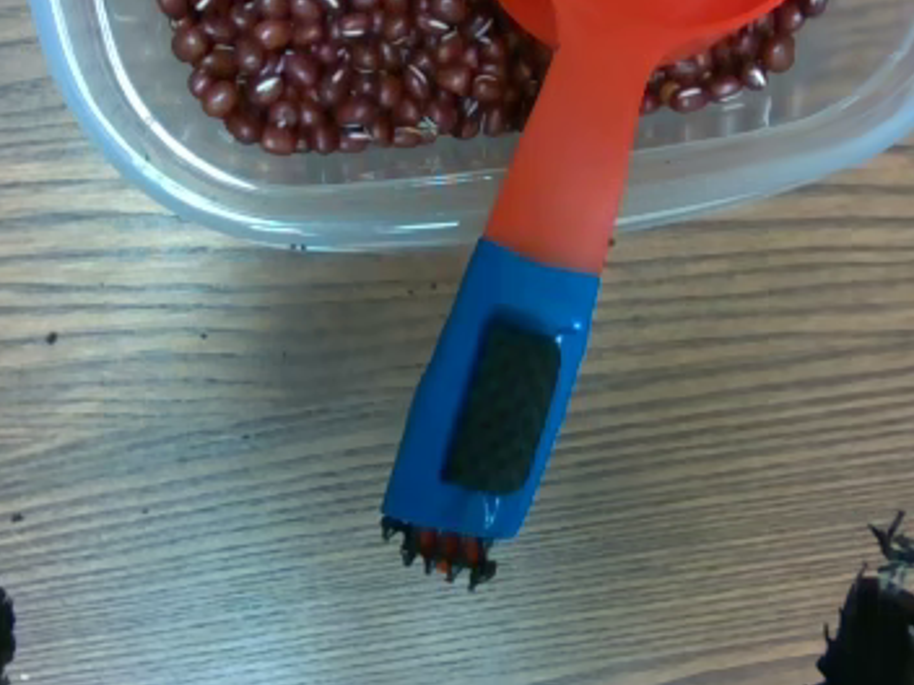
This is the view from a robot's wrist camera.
the tub near x=99, y=94 alignment move from the gripper axis = left: 5.2 centimeters and up: 4.7 centimeters
Tool tip up/down in camera frame to the scoop near x=606, y=58 = up
the scoop near x=606, y=58 sideways distance from gripper = right: 2.8 centimeters
the scoop near x=606, y=58 observed depth = 13.7 centimeters
the tub near x=99, y=94 depth along approach from the fingertips = 6.2 centimeters
